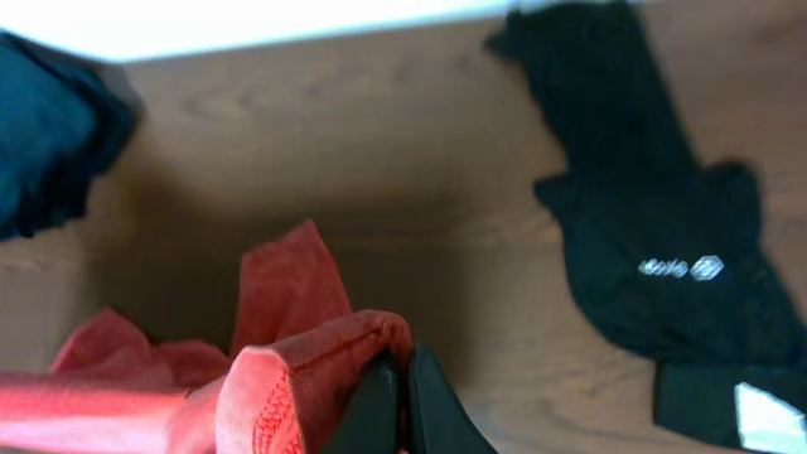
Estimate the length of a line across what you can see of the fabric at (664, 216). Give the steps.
Real size ≈ 23.2 cm
Edges: (565, 252), (756, 183)
Apparent size = √((756 - 565)² + (252 - 183)²) = 203 px
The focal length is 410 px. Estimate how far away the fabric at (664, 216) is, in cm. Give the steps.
Distance = focal length · real size / apparent size = 410 · 23.2 / 203 = 46.9 cm
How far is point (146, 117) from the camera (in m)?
0.65
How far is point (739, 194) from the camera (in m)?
0.47
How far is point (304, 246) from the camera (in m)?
0.55
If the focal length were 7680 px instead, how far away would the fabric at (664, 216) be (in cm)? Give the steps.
Distance = focal length · real size / apparent size = 7680 · 23.2 / 203 = 877.7 cm
